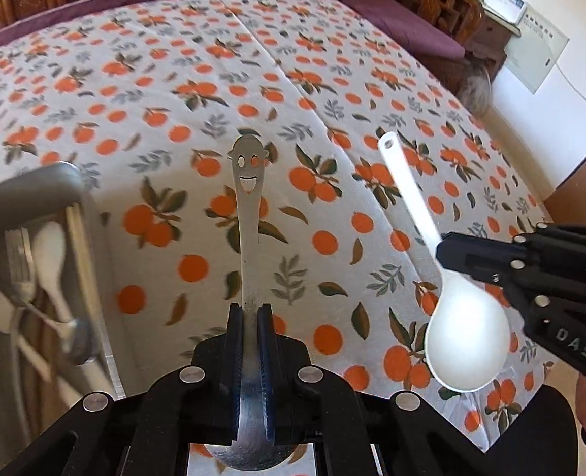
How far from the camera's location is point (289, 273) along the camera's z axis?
22.4 centimetres

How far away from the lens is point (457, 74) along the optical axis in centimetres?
101.5

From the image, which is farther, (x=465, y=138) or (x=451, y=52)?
(x=451, y=52)

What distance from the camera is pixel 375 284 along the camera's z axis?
0.774ft

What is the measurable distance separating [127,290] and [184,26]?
1.373 feet

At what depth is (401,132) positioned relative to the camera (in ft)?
1.12

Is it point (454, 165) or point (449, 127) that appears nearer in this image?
point (454, 165)

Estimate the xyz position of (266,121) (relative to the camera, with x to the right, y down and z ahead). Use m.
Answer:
(-0.025, -0.117, 0.298)

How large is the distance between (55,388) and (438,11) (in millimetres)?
1582

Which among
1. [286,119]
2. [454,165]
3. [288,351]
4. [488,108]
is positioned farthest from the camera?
[488,108]

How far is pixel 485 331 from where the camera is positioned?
0.15 metres

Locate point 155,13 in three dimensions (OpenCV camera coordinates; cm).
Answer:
(-22.5, -39.7, 40.2)

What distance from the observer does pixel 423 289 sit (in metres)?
0.24

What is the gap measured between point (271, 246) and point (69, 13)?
103.5cm

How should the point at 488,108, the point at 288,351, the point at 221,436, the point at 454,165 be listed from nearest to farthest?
the point at 221,436 → the point at 288,351 → the point at 454,165 → the point at 488,108

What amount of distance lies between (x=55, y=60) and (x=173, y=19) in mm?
205

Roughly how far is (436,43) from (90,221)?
1161 millimetres

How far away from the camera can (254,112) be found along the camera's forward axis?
30.1 centimetres

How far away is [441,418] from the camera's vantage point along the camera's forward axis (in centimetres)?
6.2

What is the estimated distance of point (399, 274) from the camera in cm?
24.5

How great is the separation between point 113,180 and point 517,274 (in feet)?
0.94

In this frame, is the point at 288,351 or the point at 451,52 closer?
the point at 288,351

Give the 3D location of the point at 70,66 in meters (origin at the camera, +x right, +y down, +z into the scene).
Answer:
(-0.293, -0.238, 0.296)
